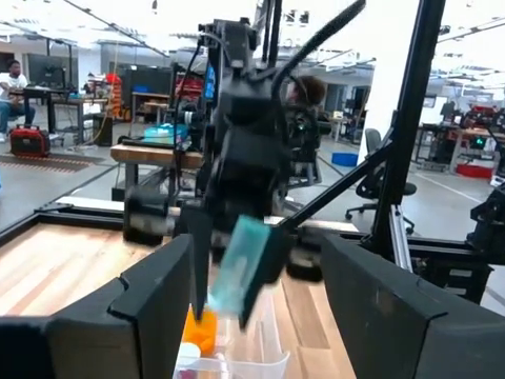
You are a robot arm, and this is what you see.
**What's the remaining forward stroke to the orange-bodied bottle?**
approximately 233 mm

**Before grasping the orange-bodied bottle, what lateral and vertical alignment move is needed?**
51 mm left / 243 mm down

